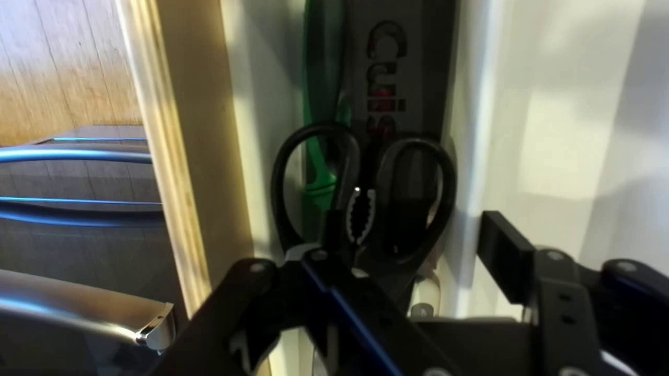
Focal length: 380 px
What's the range from the camera to point (22, 96)? Measure in m.
=> It's roughly 1.004 m from the lens.
What's the z-distance of point (345, 132) from the camera? Measure in m.
=> 0.162 m, roughly.
From where the camera stands, is point (602, 101) or point (78, 353) closer?
=> Point (602, 101), by the look of it.
How far does point (368, 351) lie from the point of view of this shot? Measure in m.
=> Looks like 0.080 m.
What distance separates point (623, 101) from the camera? Measure in m.
=> 0.167 m or so.
distance point (78, 353) and point (548, 78)
Measure in m.
=> My estimate is 0.340 m.
Estimate how far from the lens point (548, 78) is. Measure in m.
=> Approximately 0.170 m.
Length of the straight line joining point (623, 101) and point (602, 101)? Measure in m.
=> approx 0.008 m
